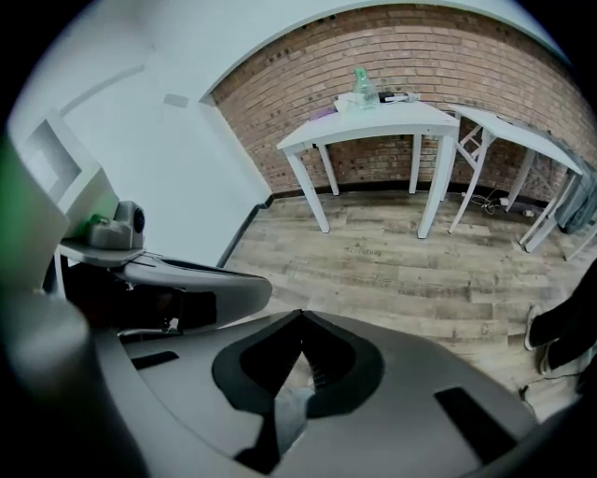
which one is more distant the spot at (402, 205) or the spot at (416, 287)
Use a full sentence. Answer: Of the spot at (402, 205) and the spot at (416, 287), the one with the larger depth is the spot at (402, 205).
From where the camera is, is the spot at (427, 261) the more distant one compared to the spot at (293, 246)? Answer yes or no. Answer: No
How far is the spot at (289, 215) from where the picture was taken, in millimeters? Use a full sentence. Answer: The spot at (289, 215) appears at a camera distance of 1487 mm.
